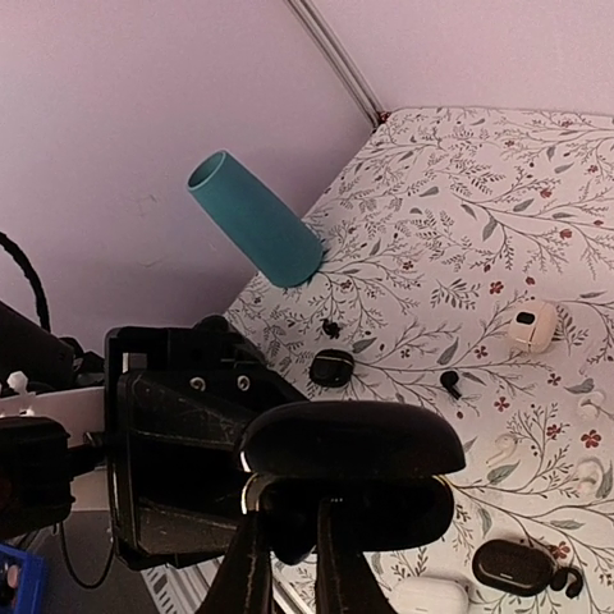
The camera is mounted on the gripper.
Measured sideways from the fingers, the position of the earbud at (560,578) is 205 mm right.
The side-to-side move that centers the gripper on the black charging case at (512,568) is 169 mm right.
Depth-wise, along the approach, the earbud at (560,578) lies in front of the fingers by 65 mm.
Depth-wise, along the approach, the black charging case at (512,568) lies in front of the fingers by 86 mm.
Per the wrist feed, pointing the jaws at the earbud at (560,578) needs a move down.
